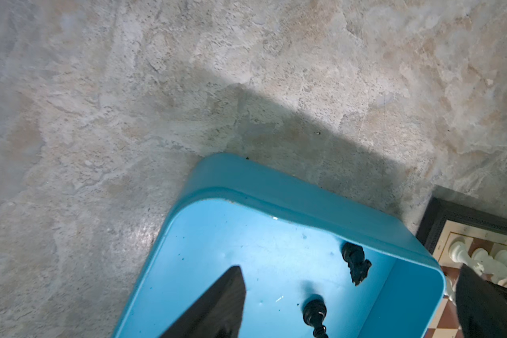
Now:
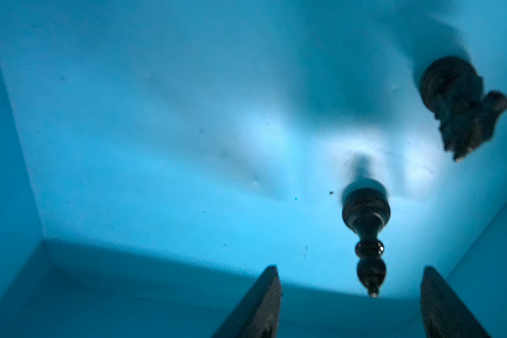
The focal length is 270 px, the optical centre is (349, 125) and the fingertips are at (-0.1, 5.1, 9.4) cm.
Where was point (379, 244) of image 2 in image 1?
[323, 327]
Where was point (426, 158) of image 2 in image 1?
[342, 281]
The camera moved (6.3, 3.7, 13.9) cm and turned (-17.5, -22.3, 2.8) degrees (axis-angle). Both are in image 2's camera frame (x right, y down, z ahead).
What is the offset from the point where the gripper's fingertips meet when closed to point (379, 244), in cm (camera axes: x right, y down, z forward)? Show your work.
Same point in image 1: (323, 327)
Lens distortion: small
Corrected for the turn = (323, 327) rotated by (17.5, 22.3, -2.8) degrees = (434, 223)
Parallax in x = 434 − 379 = 55 px
Pixels from centre = 434 − 349 = 85 px
Depth = (focal length × move right − pixels from centre × move ahead) ÷ parallax = (270 × 6.3 − 85 × 13.9) ÷ 55 = (1701 − 1181.5) ÷ 55 = 519.5 ÷ 55 = 9.4 cm
Right of the camera ≈ 1.0 cm
Down from the camera ≈ 3.9 cm
From the fingertips = (right, down, depth) − fingertips = (1.0, 3.9, 9.4) − (-0.1, 5.1, 9.4) = (1.1, -1.2, 0.0) cm
Would the fingertips close on that exact spot? maybe
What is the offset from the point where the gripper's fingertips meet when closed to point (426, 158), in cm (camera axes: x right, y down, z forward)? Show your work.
Same point in image 1: (342, 281)
Lens distortion: small, but non-square pixels can throw off triangulation
Depth ≈ 10.2 cm
Right of the camera = (x − centre x) × depth ÷ focal length = (426 − 349) × 10.2 ÷ 270 = 2.9 cm
Down from the camera = (y − centre y) × depth ÷ focal length = (158 − 125) × 10.2 ÷ 270 = 1.2 cm
From the fingertips = (right, down, depth) − fingertips = (2.9, 1.2, 10.2) − (-0.1, 5.1, 9.4) = (3.0, -3.9, 0.8) cm
Would the fingertips close on that exact spot? no
